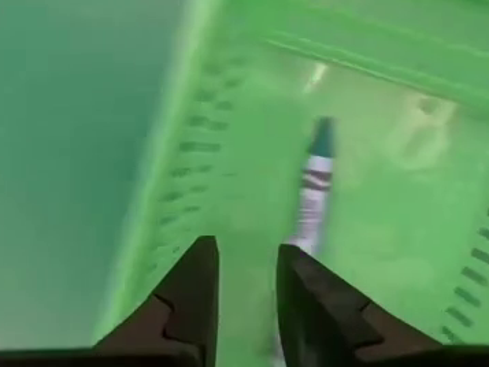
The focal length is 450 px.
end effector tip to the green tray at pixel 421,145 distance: 8.5 cm
